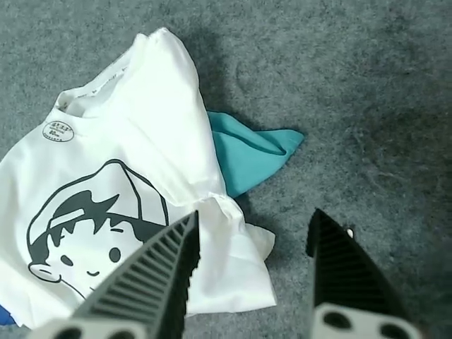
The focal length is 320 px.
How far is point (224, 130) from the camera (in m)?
0.279
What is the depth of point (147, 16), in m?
0.337
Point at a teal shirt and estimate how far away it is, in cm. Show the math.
Position in the image: (251, 156)
Endpoints: (237, 196), (253, 131)
Size in pixels = √((253 - 237)² + (196 - 131)²) = 67 px
Real size ≈ 5.9 cm
Depth = focal length × real size / size in pixels = 320 × 5.9 / 67 = 28.2 cm
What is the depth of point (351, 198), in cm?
26.0
